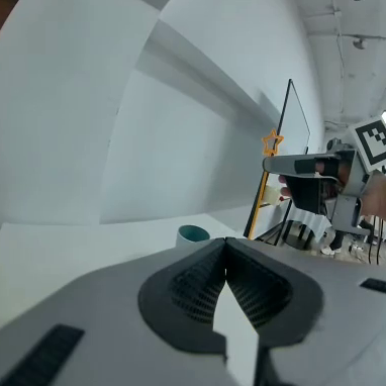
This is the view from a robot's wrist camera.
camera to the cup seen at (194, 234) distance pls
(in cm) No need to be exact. ~39cm
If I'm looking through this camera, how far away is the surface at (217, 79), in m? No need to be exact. ~0.64m
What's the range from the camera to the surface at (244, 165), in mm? ~1198mm
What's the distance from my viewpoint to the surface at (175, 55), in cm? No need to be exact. ~52cm
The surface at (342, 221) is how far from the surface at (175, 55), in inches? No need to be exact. ~32in
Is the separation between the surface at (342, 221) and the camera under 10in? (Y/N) Y
